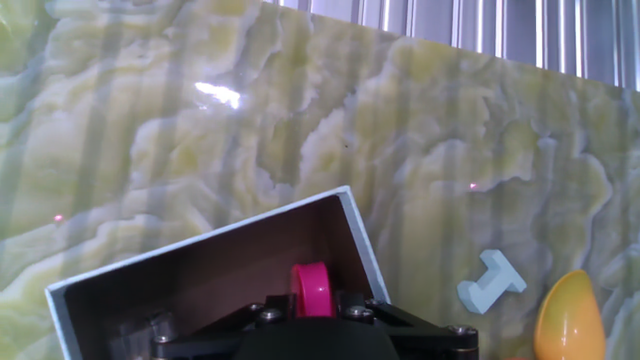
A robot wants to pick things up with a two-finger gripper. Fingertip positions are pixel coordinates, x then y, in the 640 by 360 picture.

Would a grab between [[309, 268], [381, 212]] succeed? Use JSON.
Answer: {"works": true}

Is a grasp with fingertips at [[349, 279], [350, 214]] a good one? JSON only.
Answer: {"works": false, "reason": "too_narrow"}

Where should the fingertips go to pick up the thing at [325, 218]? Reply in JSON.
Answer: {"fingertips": [[325, 250], [367, 224]]}

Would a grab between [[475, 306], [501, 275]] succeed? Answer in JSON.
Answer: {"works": false, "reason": "too_narrow"}

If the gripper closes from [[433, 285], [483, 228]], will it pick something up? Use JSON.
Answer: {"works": false, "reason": "misses"}

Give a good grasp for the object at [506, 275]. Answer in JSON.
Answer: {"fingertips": [[464, 259], [500, 307]]}

